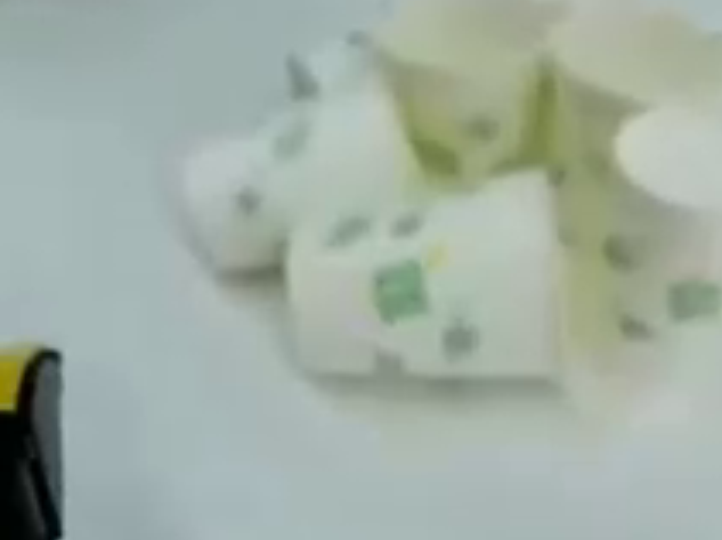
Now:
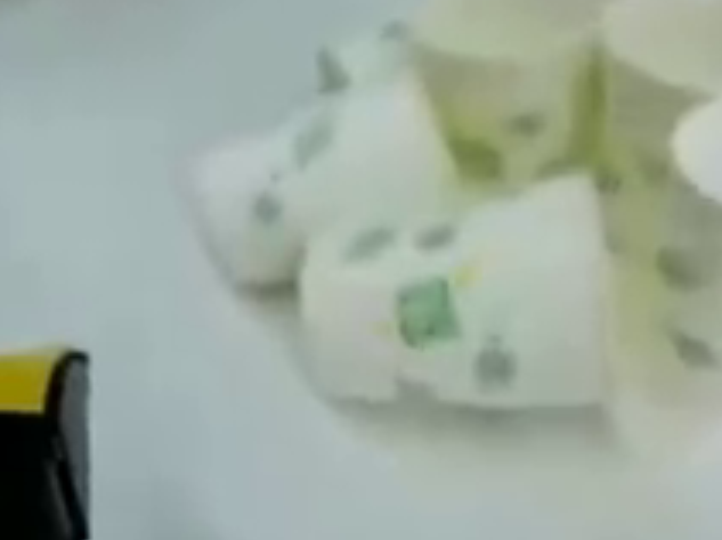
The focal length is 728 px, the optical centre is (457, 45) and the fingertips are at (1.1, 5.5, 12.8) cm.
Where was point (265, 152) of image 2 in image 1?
[246, 151]
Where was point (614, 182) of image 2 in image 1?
[564, 177]
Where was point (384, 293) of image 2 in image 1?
[362, 275]
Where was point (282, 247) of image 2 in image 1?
[265, 236]
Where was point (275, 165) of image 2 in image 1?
[256, 163]
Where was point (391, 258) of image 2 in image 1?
[366, 244]
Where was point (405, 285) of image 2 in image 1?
[380, 268]
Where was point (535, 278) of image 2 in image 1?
[493, 263]
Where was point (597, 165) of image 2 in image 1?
[549, 164]
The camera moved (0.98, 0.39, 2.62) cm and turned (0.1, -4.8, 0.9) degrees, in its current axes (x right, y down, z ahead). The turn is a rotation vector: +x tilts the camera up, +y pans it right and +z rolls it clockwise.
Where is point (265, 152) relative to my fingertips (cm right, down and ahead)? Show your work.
In image 1: (246, 151)
Lens distortion: small
Without the rotation = (246, 151) rotated by (-0.1, 4.8, -0.9) degrees = (312, 153)
Shift in x = 312 - 265 = 47 px
Pixels from centre = 312 - 457 = -145 px
Depth = (focal length × move right - pixels from centre × move ahead) / shift = (728 × 0.98 - (-145) × 2.62) / 47 = (713.44 - (-379.9)) / 47 = 1093.34 / 47 = 23.3 cm
Right of the camera ≈ -6.3 cm
Down from the camera ≈ 3.5 cm
From the fingertips = (right, down, depth) - fingertips = (-6.3, 3.5, 23.3) - (1.1, 5.5, 12.8) = (-7.4, -2.0, 10.5) cm
Between the fingers? no
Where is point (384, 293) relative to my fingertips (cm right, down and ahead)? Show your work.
In image 1: (362, 275)
Lens distortion: small
Without the rotation = (362, 275) rotated by (-0.1, 4.8, -0.9) degrees = (427, 276)
Shift in x = 427 - 384 = 43 px
Pixels from centre = 427 - 457 = -30 px
Depth = (focal length × move right - pixels from centre × move ahead) / shift = (728 × 0.98 - (-30) × 2.62) / 43 = (713.44 - (-78.6)) / 43 = 792.04 / 43 = 18.4 cm
Right of the camera ≈ -1.9 cm
Down from the camera ≈ 6.6 cm
From the fingertips = (right, down, depth) - fingertips = (-1.9, 6.6, 18.4) - (1.1, 5.5, 12.8) = (-3.0, 1.1, 5.6) cm
Between the fingers? no
